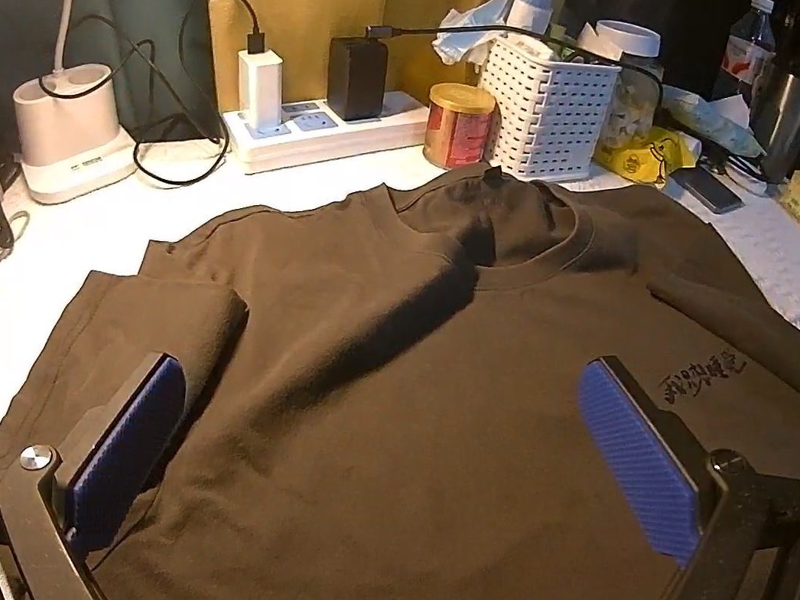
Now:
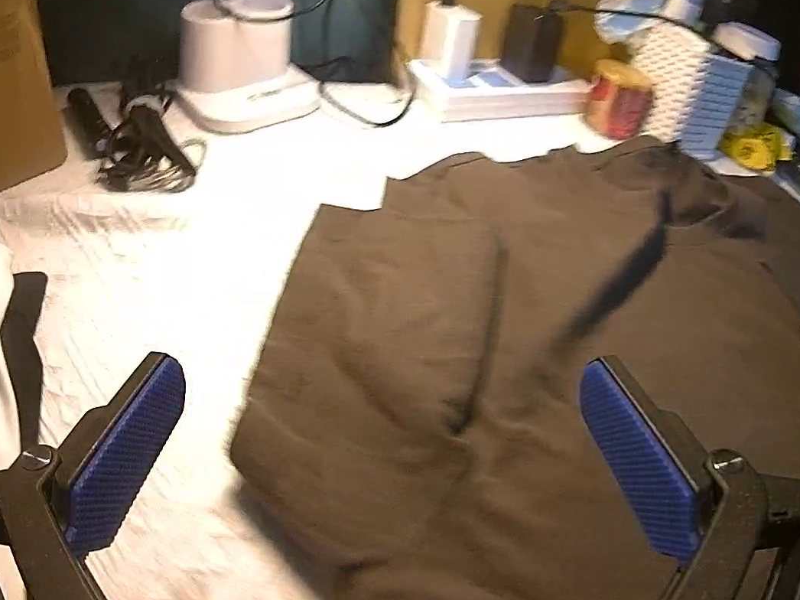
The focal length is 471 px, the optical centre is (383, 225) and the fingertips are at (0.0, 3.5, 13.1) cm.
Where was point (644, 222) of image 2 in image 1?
[428, 269]
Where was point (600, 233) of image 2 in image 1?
[371, 286]
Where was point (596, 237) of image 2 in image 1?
[364, 291]
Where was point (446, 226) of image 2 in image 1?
[180, 291]
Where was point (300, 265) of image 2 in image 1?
[58, 329]
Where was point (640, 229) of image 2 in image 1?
[420, 278]
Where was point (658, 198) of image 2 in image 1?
[453, 240]
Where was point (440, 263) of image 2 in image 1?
[163, 329]
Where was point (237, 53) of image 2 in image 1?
[60, 128]
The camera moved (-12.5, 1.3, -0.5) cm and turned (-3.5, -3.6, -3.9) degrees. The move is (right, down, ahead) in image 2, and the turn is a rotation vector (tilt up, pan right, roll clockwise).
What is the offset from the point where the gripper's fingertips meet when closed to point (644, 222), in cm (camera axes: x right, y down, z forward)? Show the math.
Same point in image 1: (428, 269)
Lens distortion: too large to triangulate
Estimated depth ≈ 26.2 cm
Right of the camera ≈ 16.3 cm
Down from the camera ≈ -0.2 cm
Offset = (right, down, depth) - fingertips = (16.3, -0.2, 26.2) - (0.0, 3.5, 13.1) = (16.3, -3.7, 13.1) cm
If I closed now, would that point be between the fingertips? no
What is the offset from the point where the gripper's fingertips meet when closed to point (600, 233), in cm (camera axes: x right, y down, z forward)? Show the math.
Same point in image 1: (371, 286)
Lens distortion: too large to triangulate
Estimated depth ≈ 26.0 cm
Right of the camera ≈ 12.9 cm
Down from the camera ≈ 0.5 cm
Offset = (right, down, depth) - fingertips = (12.9, 0.5, 26.0) - (0.0, 3.5, 13.1) = (12.9, -3.0, 12.9) cm
If I closed now, would that point be between the fingertips? no
